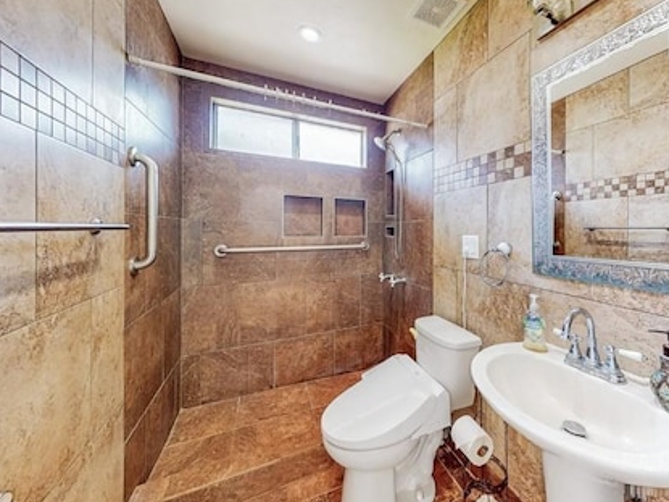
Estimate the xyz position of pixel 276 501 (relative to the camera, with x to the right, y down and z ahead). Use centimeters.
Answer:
(-23, 112, 154)

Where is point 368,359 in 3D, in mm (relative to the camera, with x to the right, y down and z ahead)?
(322, 854, 2547)

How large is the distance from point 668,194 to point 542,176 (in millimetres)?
395

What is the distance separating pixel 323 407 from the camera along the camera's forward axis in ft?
6.83

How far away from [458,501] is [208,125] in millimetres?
2525

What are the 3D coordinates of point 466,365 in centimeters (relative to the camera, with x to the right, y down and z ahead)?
(64, 53, 141)

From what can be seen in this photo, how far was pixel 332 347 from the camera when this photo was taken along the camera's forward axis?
248 cm

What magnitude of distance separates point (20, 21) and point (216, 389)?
2.04 metres

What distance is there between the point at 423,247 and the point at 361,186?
79 centimetres

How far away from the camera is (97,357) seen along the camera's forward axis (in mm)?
1202

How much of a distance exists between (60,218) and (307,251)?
1.52 meters

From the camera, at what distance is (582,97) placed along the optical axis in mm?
943

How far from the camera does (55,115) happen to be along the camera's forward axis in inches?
37.7

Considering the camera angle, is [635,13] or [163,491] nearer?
[635,13]

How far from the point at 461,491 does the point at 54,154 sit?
1995 mm

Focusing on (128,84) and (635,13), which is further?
(128,84)

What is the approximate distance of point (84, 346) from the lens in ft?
3.70

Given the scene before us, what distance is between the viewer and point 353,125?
96.5 inches

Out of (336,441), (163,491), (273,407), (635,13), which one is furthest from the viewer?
(273,407)

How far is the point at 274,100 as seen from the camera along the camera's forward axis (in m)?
2.32

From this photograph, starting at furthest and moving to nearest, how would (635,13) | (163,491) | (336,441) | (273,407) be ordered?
(273,407) > (163,491) > (336,441) > (635,13)

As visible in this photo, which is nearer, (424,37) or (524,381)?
(524,381)

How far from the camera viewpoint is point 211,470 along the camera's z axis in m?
1.63
